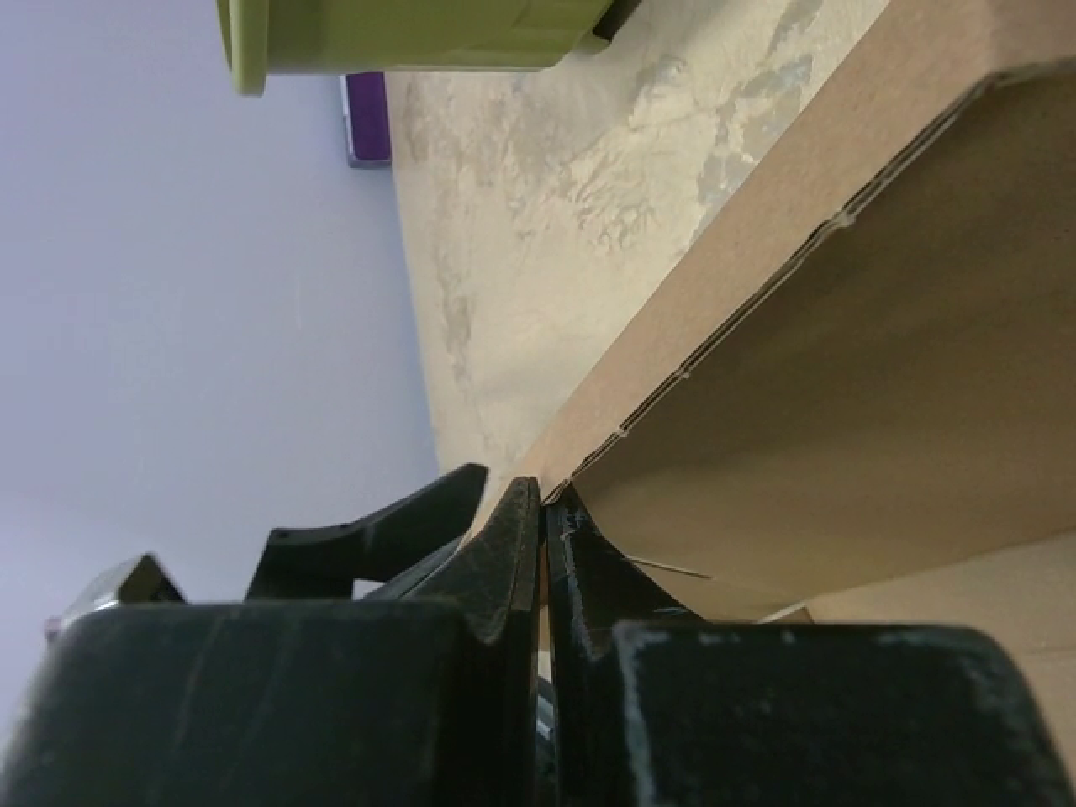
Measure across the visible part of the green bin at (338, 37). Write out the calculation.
True span ≈ 14.7 cm
Edges: (226, 47), (574, 47)
Span in the image = 574 - 226 = 348 px
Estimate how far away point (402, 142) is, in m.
0.672
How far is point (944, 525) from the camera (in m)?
0.169
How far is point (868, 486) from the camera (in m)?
0.147
